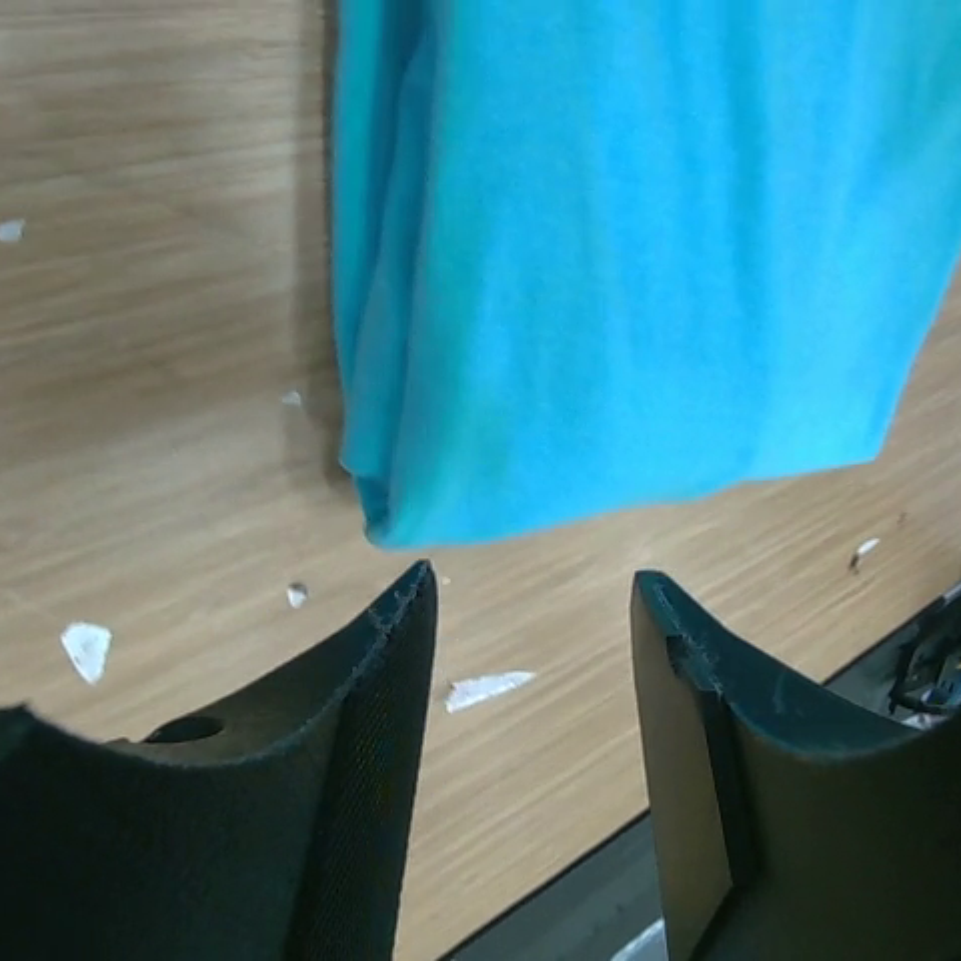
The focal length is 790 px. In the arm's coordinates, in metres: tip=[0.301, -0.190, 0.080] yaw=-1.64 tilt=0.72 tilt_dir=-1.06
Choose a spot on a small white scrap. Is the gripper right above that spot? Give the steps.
Small white scrap: pixel (85, 641)
Going straight down, the gripper lands at: (446, 505)
Offset right in the picture: about -0.072 m
Offset up in the picture: about -0.025 m
Picture right, in the arm's axes = (cos(yaw), sin(yaw)) = (cos(-1.64), sin(-1.64)) = (-0.069, -0.998)
Picture up, in the arm's axes = (-sin(yaw), cos(yaw)) = (0.998, -0.069)
Move = offset right * picture right + offset up * picture up = -0.072 * (-0.069, -0.998) + (-0.025) * (0.998, -0.069) = (-0.020, 0.074) m
New position = tip + move = (0.301, -0.190) + (-0.020, 0.074) = (0.281, -0.116) m
Distance to move = sqrt((-0.020)^2 + 0.074^2) = 0.077 m
Lined up (within 0.02 m)? 0.077 >= 0.02, so no
